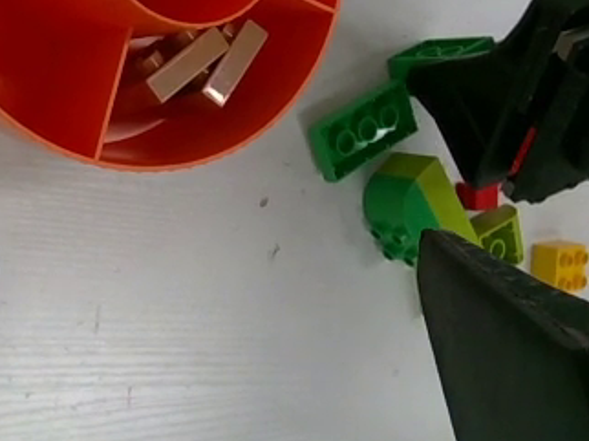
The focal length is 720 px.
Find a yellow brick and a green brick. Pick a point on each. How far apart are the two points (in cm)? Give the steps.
Yellow brick: pixel (558, 258), depth ~ 46.5 cm
Green brick: pixel (372, 125), depth ~ 38.4 cm
Difference across the image ~ 16.1 cm
Depth difference = 46.5 - 38.4 = 8.1 cm
Distance = sqrt(difference across the image**2 + depth difference**2) = sqrt(16.1**2 + 8.1**2) = 18.0 cm
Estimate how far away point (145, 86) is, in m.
0.228
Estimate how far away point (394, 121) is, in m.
0.389
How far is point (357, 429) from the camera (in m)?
0.414
